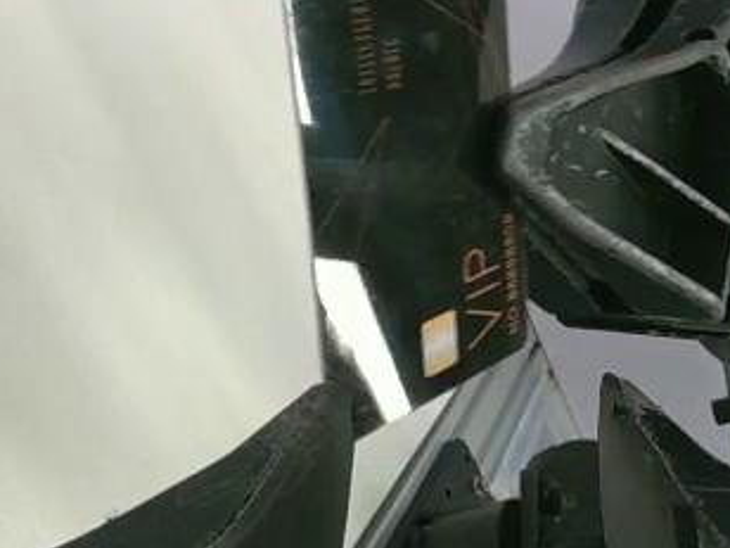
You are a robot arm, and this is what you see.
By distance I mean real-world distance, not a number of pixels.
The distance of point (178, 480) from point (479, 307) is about 0.272 metres.
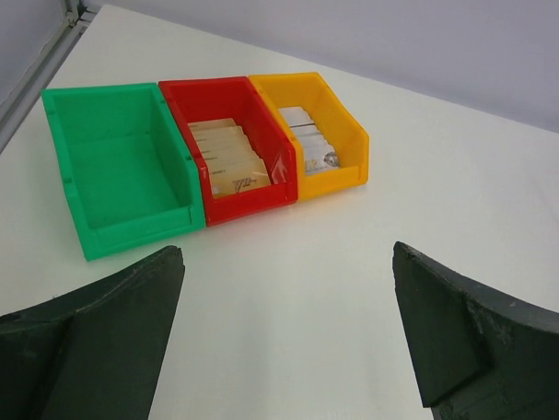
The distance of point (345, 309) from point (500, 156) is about 0.506 metres.
